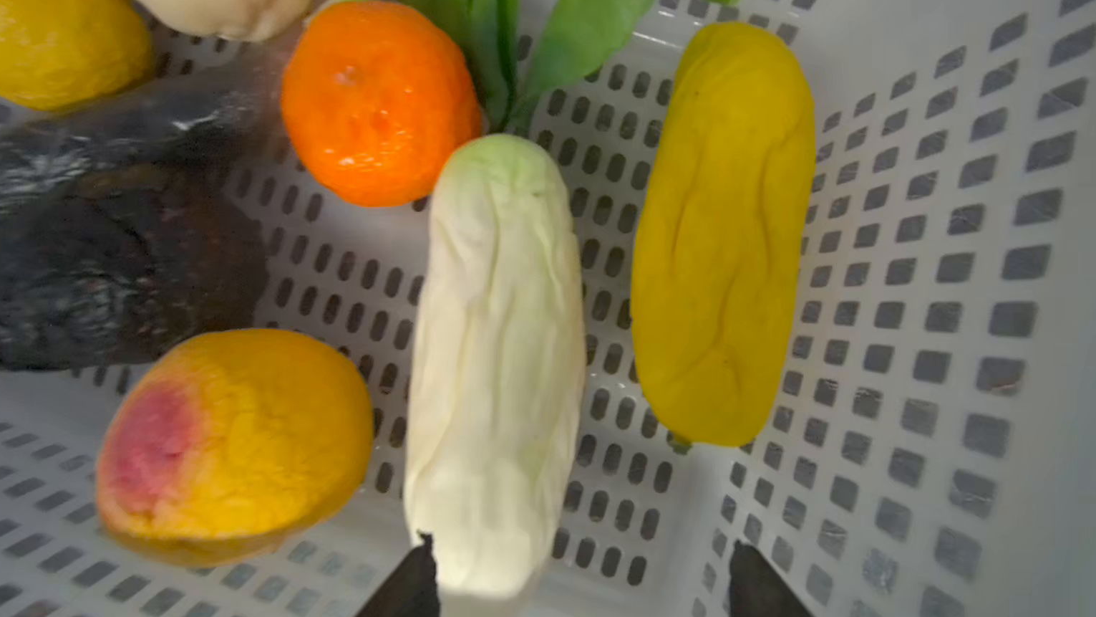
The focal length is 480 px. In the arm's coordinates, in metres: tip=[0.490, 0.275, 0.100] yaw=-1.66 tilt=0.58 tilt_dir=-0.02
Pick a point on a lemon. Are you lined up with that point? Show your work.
Lemon: pixel (21, 18)
Where the gripper would land: (586, 475)
Offset right in the picture ≈ -0.164 m
Offset up in the picture ≈ 0.133 m
Picture right, in the arm's axes = (cos(yaw), sin(yaw)) = (cos(-1.66), sin(-1.66)) = (-0.089, -0.996)
Picture up, in the arm's axes = (-sin(yaw), cos(yaw)) = (0.996, -0.089)
Move = offset right · picture right + offset up · picture up = -0.164 · (-0.089, -0.996) + 0.133 · (0.996, -0.089) = (0.147, 0.152) m
Goal = tip + move = (0.490, 0.275) + (0.147, 0.152) = (0.637, 0.427) m
Distance to move = √(0.147² + 0.152²) = 0.211 m
Lined up (within 0.02 m)? 0.211 ≥ 0.02, so no
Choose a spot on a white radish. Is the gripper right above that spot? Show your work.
White radish: pixel (496, 368)
Where the gripper would land: (586, 475)
Offset right in the picture ≈ -0.022 m
Offset up in the picture ≈ 0.037 m
Picture right, in the arm's axes = (cos(yaw), sin(yaw)) = (cos(-1.66), sin(-1.66)) = (-0.089, -0.996)
Picture up, in the arm's axes = (-sin(yaw), cos(yaw)) = (0.996, -0.089)
Move = offset right · picture right + offset up · picture up = -0.022 · (-0.089, -0.996) + 0.037 · (0.996, -0.089) = (0.039, 0.019) m
Goal = tip + move = (0.490, 0.275) + (0.039, 0.019) = (0.529, 0.294) m
Distance to move = √(0.039² + 0.019²) = 0.043 m
Lined up (within 0.02 m)? 0.043 ≥ 0.02, so no
